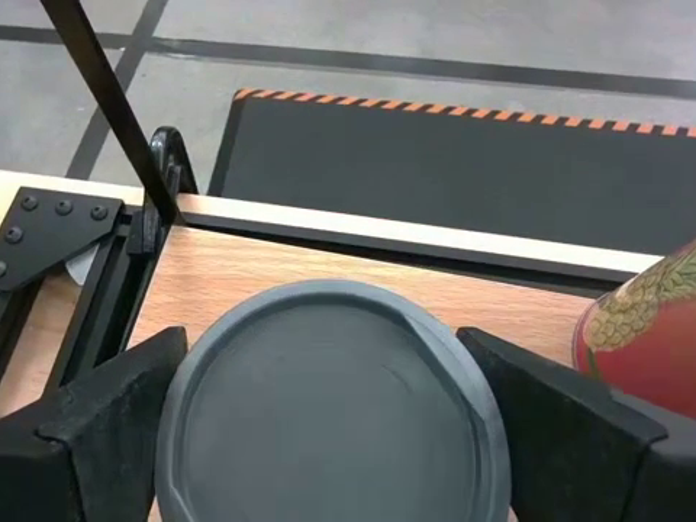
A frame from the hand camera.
Splitting the image with a vertical line between the corner bracket at pixel column 44, row 238 and the grey-topped can at pixel column 335, row 399, is the grey-topped can at pixel column 335, row 399 in the right or left part?

Right

For an observer opposite the camera and looking at it, does the grey-topped can at pixel column 335, row 399 appear to the right of the corner bracket at pixel column 44, row 238?

No

Which of the red can at pixel column 667, row 326 or the grey-topped can at pixel column 335, row 399 could the wrist camera touch with a shorter straight move?

The grey-topped can

Compared with the grey-topped can at pixel column 335, row 399, does the corner bracket at pixel column 44, row 238 need the focus ring turned more toward infinity?

Yes

